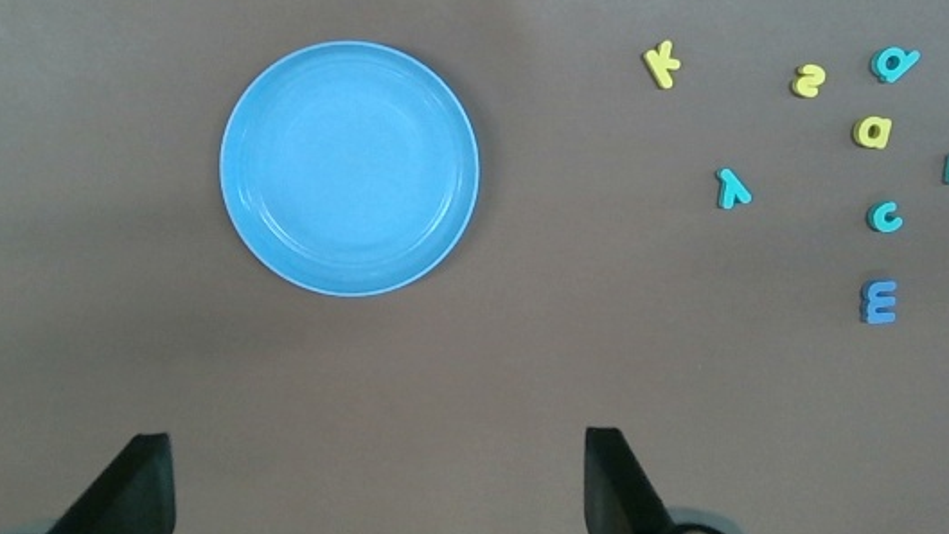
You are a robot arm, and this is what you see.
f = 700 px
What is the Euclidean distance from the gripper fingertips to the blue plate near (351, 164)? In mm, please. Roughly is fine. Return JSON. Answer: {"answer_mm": 396}
